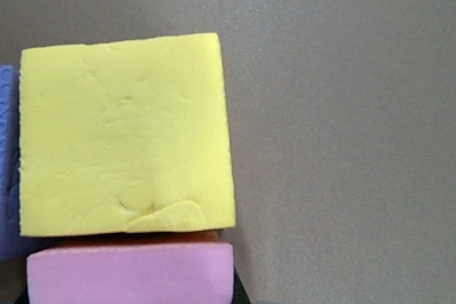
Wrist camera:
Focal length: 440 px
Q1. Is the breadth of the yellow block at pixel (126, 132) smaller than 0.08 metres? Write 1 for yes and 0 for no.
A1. 1

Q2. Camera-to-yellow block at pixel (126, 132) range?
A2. 0.134 metres from the camera.

